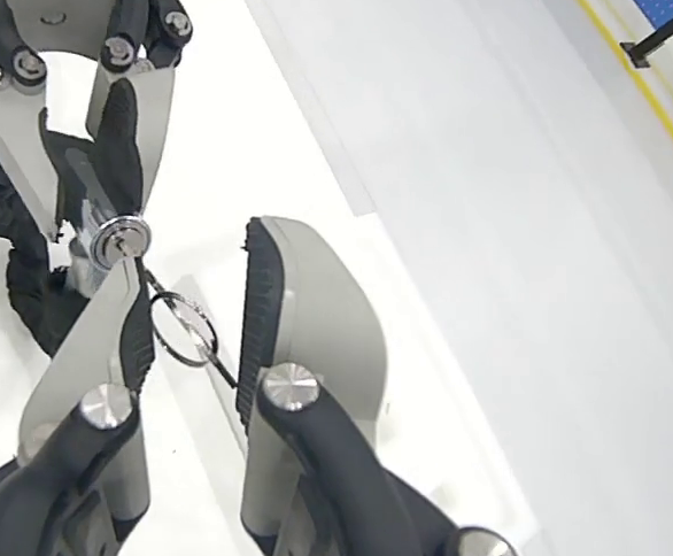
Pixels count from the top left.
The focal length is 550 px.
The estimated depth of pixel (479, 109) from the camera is 1.90 m.
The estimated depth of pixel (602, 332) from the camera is 1.78 m.
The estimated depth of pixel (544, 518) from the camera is 1.38 m.
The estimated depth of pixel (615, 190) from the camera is 2.17 m.
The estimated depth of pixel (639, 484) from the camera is 1.61 m.
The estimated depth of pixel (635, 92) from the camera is 2.62 m.
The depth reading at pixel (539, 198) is 1.88 m.
